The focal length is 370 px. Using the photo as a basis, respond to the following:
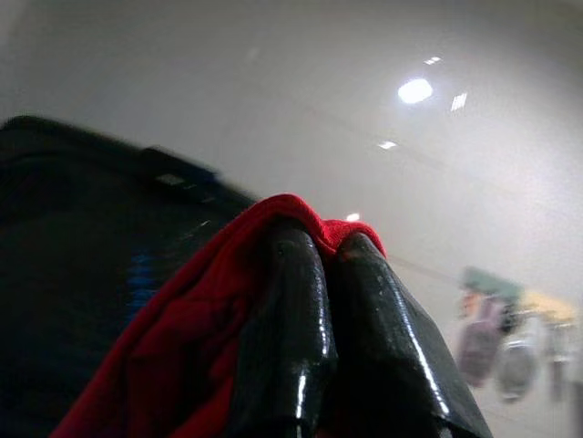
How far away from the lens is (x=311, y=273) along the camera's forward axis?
2.72 inches

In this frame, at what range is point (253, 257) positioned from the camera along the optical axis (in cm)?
8.7

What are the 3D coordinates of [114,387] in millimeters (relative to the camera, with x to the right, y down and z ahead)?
(-44, 43, 92)

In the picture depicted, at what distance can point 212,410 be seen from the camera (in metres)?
0.079

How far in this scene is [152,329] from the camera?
0.301ft

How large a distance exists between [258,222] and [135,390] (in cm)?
5.2

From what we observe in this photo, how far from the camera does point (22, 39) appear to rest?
849 millimetres

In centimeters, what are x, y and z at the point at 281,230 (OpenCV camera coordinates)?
(-0.2, 0.3, 8.6)

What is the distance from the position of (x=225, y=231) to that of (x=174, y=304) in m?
0.022

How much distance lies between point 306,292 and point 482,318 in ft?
3.677

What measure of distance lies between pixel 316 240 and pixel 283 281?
2.1cm

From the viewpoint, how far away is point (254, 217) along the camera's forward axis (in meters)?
0.090

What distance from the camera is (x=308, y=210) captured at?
88mm

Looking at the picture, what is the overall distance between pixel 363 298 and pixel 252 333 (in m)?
0.020

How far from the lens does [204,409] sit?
0.081m

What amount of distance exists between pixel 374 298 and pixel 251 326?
22 mm

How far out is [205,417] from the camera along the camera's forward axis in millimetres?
79

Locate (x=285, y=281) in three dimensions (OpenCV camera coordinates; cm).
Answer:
(-0.1, 1.2, 6.8)
